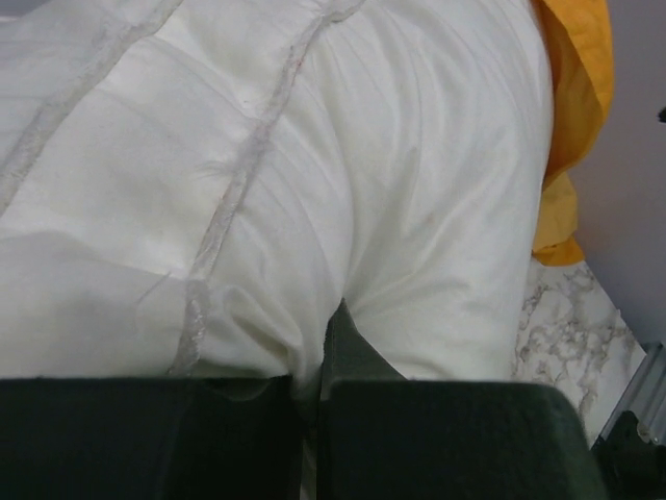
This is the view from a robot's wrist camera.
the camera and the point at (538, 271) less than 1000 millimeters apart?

Yes.

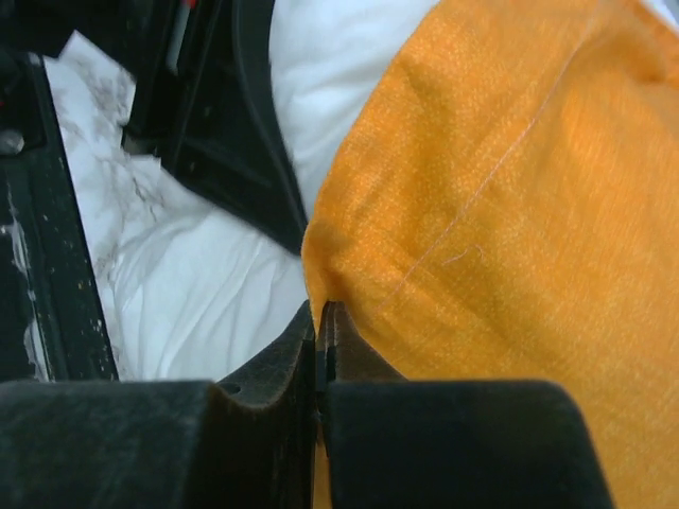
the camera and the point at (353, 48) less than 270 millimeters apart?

Yes.

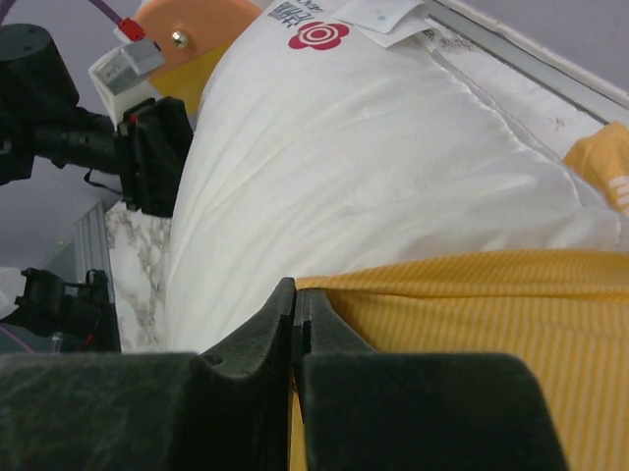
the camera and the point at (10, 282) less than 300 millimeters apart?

No.

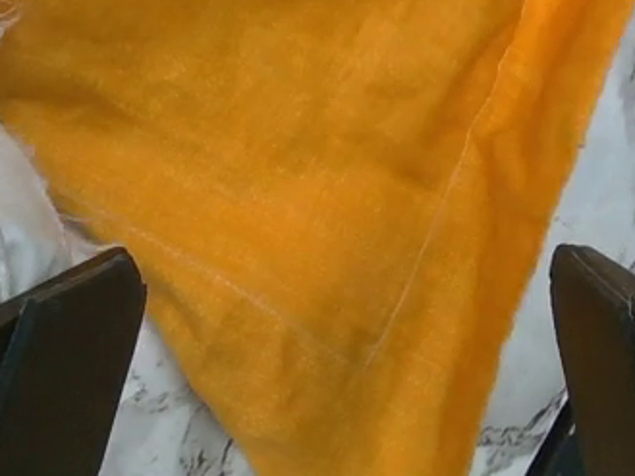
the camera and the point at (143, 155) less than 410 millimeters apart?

Yes.

